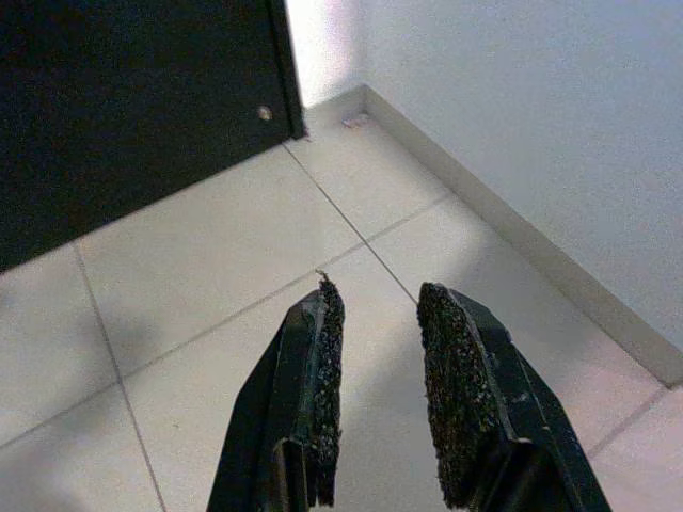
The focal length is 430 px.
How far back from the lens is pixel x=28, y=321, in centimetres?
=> 92 centimetres or so.
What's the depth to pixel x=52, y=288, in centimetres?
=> 97 centimetres.
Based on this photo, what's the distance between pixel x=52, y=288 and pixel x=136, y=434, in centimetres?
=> That's roughly 42 centimetres.
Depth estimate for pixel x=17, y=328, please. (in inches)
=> 36 inches from the camera.
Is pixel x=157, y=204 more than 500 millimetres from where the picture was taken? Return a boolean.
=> true
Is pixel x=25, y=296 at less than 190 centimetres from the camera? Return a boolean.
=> true
